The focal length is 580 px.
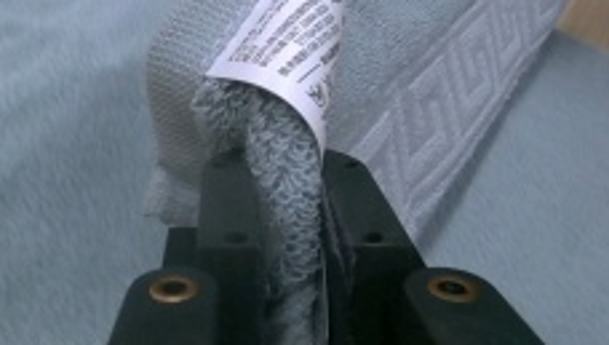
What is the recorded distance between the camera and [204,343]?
6.1cm

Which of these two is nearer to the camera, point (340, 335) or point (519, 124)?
point (340, 335)

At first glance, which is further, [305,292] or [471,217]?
[471,217]

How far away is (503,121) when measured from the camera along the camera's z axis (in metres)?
0.287

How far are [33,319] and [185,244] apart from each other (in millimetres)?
99

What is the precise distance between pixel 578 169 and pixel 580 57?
9.9 centimetres

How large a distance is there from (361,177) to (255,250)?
2.9 centimetres

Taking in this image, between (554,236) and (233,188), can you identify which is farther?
(554,236)

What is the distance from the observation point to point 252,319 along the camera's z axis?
0.078 m

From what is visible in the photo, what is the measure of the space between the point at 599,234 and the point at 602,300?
0.035 meters

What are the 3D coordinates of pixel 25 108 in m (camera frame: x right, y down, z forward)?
(-0.105, -0.024, 0.206)

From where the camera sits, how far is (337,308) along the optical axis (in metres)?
0.084

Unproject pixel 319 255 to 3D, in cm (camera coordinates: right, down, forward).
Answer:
(0.2, 1.3, 9.6)

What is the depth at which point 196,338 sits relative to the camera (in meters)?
0.062

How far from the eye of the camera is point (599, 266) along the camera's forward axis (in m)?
0.241

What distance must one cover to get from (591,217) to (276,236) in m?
0.205

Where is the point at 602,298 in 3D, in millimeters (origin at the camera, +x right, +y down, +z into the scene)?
(108, 46, 231)

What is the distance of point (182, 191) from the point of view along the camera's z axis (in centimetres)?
13.0

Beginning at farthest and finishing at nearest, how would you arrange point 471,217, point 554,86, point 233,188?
1. point 554,86
2. point 471,217
3. point 233,188

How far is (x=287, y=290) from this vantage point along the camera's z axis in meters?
0.094

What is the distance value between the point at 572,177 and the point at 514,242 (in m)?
0.058

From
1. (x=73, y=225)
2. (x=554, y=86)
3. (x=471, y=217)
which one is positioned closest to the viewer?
(x=73, y=225)

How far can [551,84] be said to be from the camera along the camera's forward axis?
0.320m
